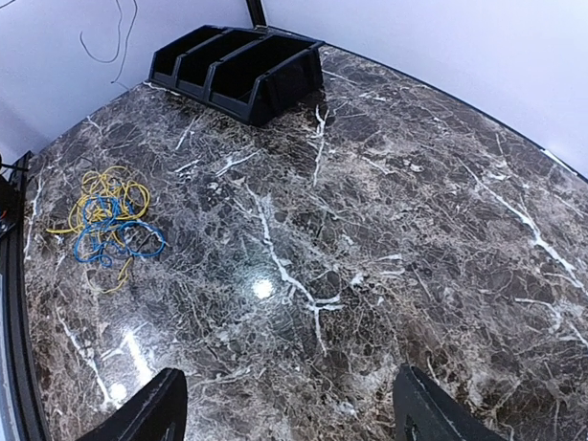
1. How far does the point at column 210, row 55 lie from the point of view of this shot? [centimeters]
approx. 57.3cm
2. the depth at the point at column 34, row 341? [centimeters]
approx. 31.2cm
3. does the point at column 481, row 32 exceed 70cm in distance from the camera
no
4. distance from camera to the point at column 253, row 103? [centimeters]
approx. 43.0cm
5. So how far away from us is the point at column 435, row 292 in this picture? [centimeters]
approx. 28.2cm
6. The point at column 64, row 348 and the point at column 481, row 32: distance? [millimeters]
approx. 687mm
